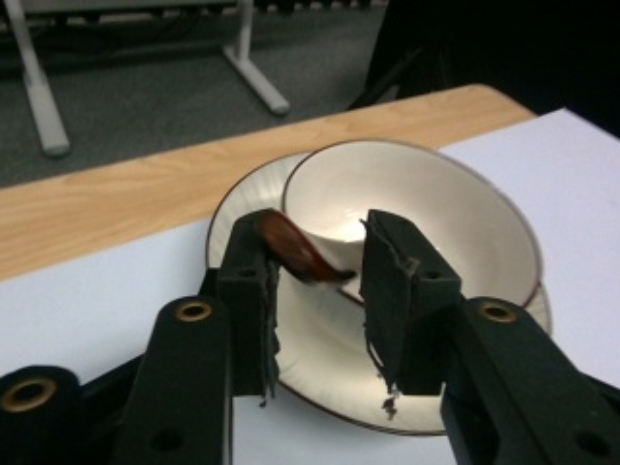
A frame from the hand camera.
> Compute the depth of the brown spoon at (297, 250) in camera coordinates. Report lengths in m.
0.091
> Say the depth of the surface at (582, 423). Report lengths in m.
0.052
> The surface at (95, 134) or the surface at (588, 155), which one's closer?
surface at (588, 155)
